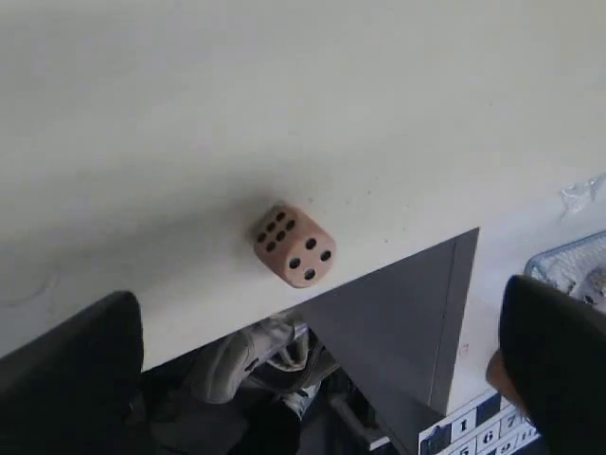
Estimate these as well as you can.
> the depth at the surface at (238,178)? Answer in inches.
The depth is 8 in.
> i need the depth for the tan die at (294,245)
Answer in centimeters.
Depth: 20 cm.
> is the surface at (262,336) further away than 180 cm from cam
No
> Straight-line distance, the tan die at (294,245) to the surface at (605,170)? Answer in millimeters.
I'd say 284 mm.
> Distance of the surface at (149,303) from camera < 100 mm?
No
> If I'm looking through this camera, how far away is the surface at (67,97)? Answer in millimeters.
Estimated at 168 mm.
